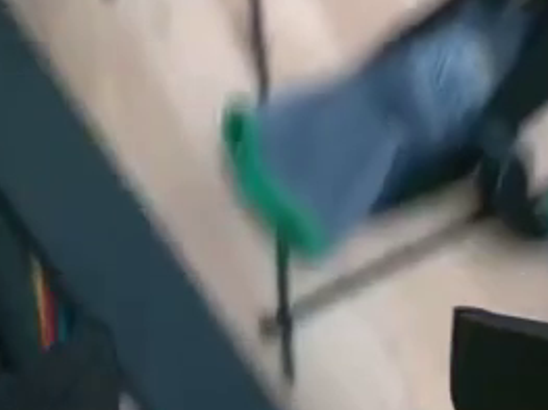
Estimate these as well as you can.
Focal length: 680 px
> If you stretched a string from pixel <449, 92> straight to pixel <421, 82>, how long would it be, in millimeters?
14 mm.
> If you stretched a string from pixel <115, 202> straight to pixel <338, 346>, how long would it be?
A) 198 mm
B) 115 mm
B) 115 mm
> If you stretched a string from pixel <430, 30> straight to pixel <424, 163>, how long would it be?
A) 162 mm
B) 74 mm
B) 74 mm
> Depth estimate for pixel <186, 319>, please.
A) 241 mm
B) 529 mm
A) 241 mm
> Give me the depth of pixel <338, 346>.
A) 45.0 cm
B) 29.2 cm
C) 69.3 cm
B) 29.2 cm
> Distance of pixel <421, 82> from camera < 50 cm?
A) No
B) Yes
B) Yes
